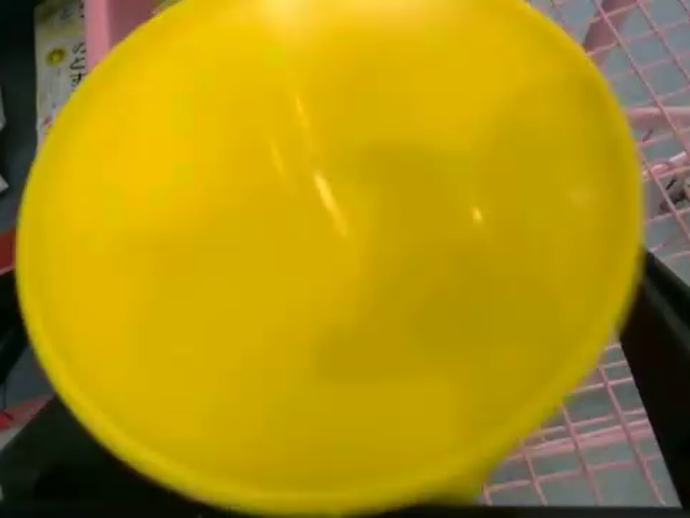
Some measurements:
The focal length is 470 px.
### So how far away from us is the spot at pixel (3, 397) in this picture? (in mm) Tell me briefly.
Roughly 968 mm.

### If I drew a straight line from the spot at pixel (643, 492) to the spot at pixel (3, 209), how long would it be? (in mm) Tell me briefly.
~949 mm

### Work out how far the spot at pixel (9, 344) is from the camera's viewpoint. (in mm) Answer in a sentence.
It's roughly 977 mm from the lens.

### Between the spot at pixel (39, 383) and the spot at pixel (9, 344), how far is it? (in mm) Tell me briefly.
Roughly 104 mm in a straight line.

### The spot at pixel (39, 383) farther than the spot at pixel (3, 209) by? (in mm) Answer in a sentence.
The spot at pixel (39, 383) is farther by 431 mm.

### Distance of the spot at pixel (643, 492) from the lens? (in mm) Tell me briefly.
713 mm or so.

